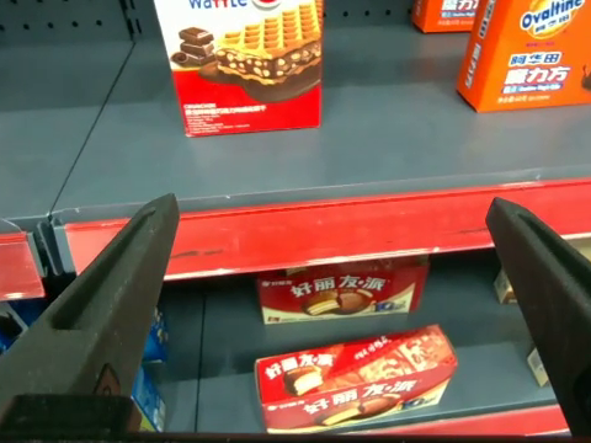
Q1. How far away does point (472, 273) sit from the point where this was shot?
A. 29.3 inches
B. 4.1 inches
C. 7.9 inches
D. 15.2 inches
A1. A

Q2. Point (51, 176) or point (485, 275), which one's closer?
A. point (485, 275)
B. point (51, 176)
A2. B

Q3. Point (530, 311) — depth?
A. 5.6 inches
B. 3.9 inches
C. 7.9 inches
D. 11.2 inches
A3. B

Q4. Need depth of point (477, 191) from the camera.
A. 4.6 inches
B. 10.1 inches
C. 2.1 inches
D. 22.3 inches
A4. B

Q5. point (502, 183) further from lens than point (349, 309)
A. No
B. Yes
A5. A

Q6. How far apart are point (477, 191) and point (485, 275) in real space, point to point?
A. 12.6 inches
B. 21.8 inches
A6. B

Q7. How far do you reckon point (472, 273) is from point (349, 309)?
A. 3.7 inches
B. 10.1 inches
C. 5.1 inches
D. 7.2 inches
A7. B

